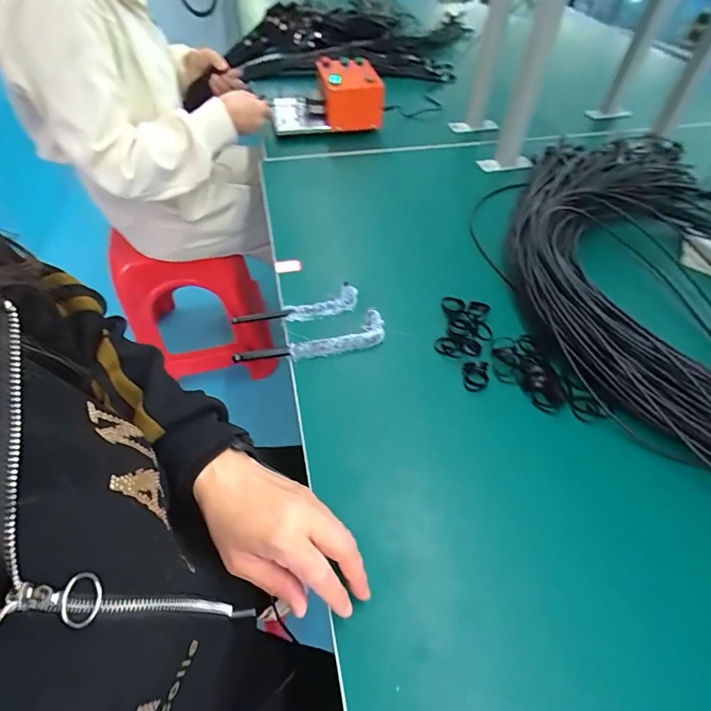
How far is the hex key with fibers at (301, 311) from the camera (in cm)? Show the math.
Opposite edges: (233, 324), (354, 286)
Real size ≈ 16.2 cm
Apparent size = sqrt((354 - 233)^2 + (324 - 286)^2) = 127 px
Focal length ≈ 410 px
Distance from the camera = focal length * real size / apparent size = 410 * 16.2 / 127 = 52.3 cm
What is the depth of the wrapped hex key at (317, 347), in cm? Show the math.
Opposite edges: (236, 363), (380, 315)
Real size ≈ 18.3 cm
Apparent size = sqrt((380 - 236)^2 + (363 - 315)^2) = 152 px
Distance from the camera = focal length * real size / apparent size = 410 * 18.3 / 152 = 49.4 cm
